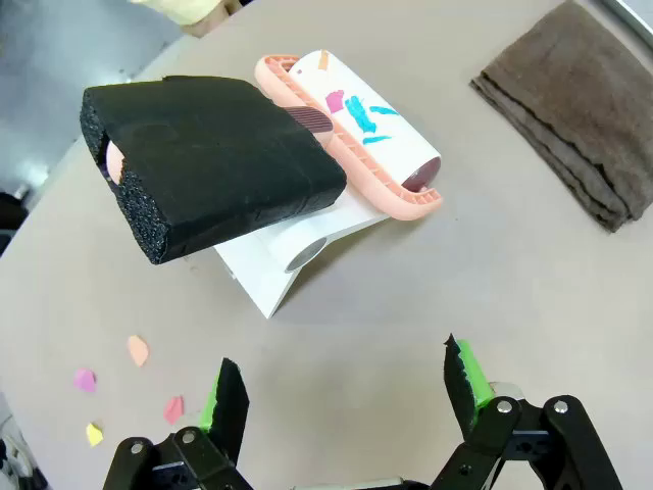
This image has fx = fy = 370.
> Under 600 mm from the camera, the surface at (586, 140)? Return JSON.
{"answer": true}
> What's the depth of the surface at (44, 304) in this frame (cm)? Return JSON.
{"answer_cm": 27.7}
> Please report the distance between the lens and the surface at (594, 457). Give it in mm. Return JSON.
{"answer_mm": 64}
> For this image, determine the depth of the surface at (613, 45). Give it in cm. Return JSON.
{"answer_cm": 23.1}
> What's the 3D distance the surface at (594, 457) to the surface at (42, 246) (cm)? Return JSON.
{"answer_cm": 41.9}
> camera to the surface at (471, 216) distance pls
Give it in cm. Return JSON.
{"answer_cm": 23.8}
